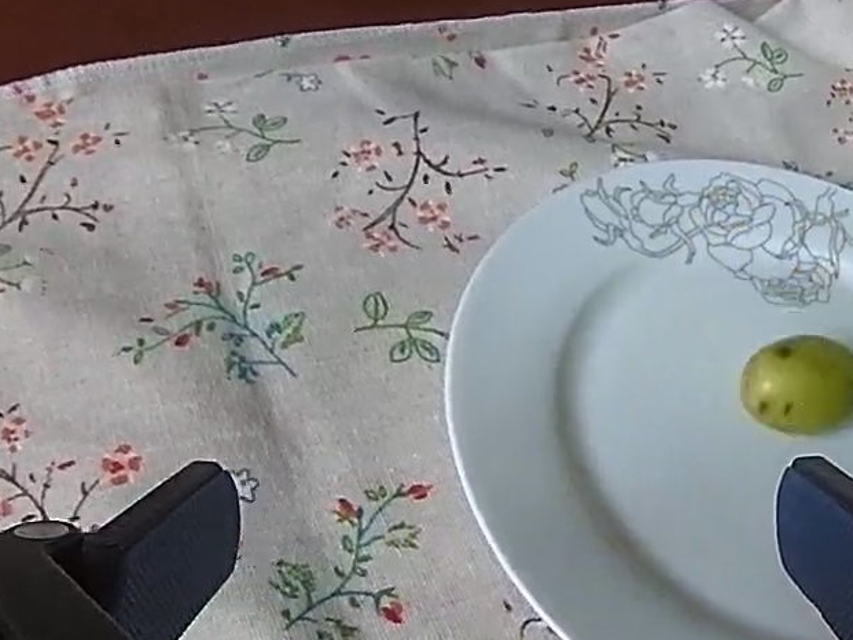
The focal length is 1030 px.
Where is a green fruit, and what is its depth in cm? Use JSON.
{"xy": [795, 386], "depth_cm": 27.1}
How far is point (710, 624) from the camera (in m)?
0.23
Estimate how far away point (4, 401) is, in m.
0.24
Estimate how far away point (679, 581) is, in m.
0.24
